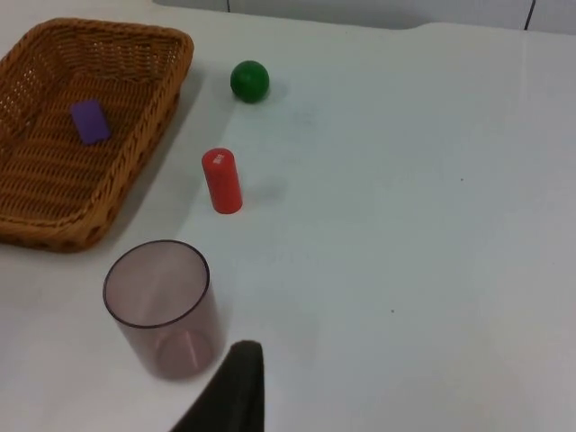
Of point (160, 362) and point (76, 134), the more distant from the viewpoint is point (76, 134).
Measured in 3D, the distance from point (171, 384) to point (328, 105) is 35.9 centimeters.
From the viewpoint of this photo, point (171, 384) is 41.2 centimeters away.
